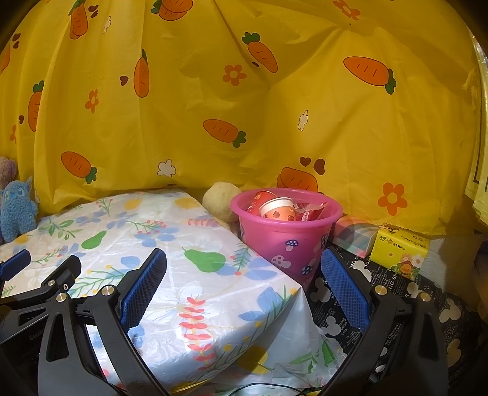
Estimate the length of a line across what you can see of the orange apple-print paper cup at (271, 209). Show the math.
Real size ≈ 6.7 cm
Edge pixels: (259, 209), (294, 209)
Apparent size = 294 - 259 = 35 px
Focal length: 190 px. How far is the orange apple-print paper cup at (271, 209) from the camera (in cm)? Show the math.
Depth = focal length * real size / apparent size = 190 * 6.7 / 35 = 36.4 cm
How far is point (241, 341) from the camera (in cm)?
19.2
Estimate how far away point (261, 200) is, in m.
0.431
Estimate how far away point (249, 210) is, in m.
0.417
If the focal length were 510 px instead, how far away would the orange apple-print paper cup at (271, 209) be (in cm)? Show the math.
Depth = focal length * real size / apparent size = 510 * 6.7 / 35 = 97.6 cm
